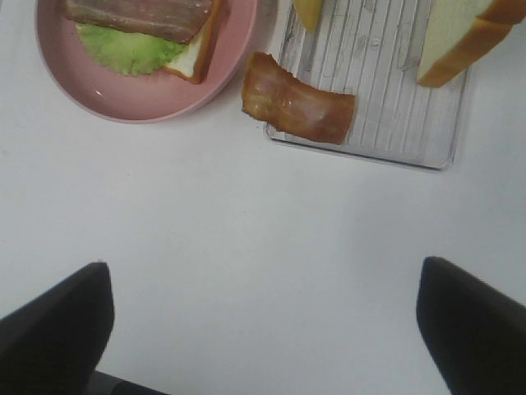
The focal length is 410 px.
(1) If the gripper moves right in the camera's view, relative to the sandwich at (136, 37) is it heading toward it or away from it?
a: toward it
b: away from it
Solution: b
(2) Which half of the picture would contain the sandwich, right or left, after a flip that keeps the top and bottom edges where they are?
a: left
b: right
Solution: b
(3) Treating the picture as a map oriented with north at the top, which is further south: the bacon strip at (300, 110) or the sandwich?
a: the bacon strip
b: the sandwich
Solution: a
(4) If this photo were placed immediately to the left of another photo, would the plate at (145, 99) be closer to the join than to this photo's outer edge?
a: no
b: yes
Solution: a
